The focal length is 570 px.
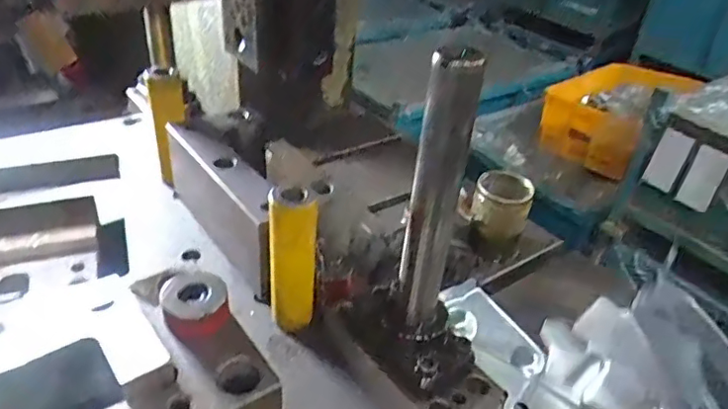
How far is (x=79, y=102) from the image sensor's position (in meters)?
1.951

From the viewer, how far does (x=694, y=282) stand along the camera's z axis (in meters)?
1.597

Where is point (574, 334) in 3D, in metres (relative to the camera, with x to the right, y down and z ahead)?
(0.169, 0.105, 0.457)

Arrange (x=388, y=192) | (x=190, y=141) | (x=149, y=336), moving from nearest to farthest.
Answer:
(x=149, y=336), (x=190, y=141), (x=388, y=192)

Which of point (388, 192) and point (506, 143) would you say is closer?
point (388, 192)

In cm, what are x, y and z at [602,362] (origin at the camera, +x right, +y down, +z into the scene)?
(19.0, 12.5, 45.1)

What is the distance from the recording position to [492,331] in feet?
2.218

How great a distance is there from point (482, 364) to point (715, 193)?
1.274 metres

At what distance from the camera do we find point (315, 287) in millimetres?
511

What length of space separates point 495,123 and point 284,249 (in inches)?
83.98

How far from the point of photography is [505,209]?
0.814 metres

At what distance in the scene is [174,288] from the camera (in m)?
0.394

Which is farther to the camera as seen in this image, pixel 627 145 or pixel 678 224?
pixel 627 145

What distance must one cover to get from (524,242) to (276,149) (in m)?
0.453

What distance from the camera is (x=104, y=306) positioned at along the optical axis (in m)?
0.390

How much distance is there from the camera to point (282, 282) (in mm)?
504

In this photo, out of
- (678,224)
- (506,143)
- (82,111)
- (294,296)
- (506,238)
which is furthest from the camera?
(506,143)

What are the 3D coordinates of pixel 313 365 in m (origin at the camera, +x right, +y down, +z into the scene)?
(-0.045, 0.142, 0.503)

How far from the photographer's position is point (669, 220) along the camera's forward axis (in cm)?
162.8

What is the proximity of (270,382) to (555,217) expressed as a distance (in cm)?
162.3

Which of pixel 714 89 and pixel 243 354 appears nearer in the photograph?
pixel 243 354

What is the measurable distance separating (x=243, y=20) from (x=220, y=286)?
24.5cm

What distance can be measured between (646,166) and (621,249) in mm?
250
